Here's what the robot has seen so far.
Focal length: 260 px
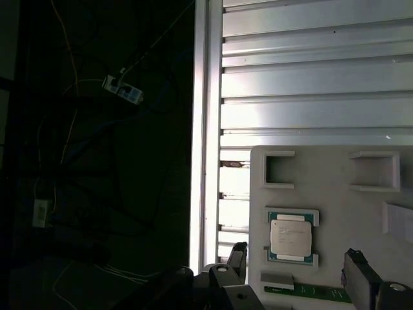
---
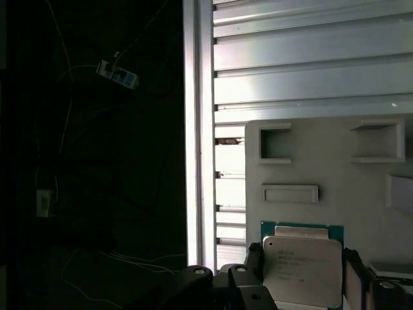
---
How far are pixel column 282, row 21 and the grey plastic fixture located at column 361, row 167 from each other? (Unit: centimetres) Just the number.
17.6
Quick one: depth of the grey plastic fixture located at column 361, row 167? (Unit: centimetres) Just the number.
25.5
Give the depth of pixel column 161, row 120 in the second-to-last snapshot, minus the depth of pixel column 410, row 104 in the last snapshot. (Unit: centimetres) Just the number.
90.1
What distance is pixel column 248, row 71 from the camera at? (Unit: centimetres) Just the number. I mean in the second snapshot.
28.8
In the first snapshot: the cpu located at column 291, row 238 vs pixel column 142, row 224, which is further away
pixel column 142, row 224
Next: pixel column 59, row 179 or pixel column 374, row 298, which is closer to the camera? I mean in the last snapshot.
pixel column 374, row 298
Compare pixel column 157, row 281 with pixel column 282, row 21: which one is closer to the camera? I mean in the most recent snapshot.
pixel column 282, row 21
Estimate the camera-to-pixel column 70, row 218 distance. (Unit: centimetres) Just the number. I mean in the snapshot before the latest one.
124.2
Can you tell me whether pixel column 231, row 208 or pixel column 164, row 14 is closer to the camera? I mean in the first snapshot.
pixel column 231, row 208
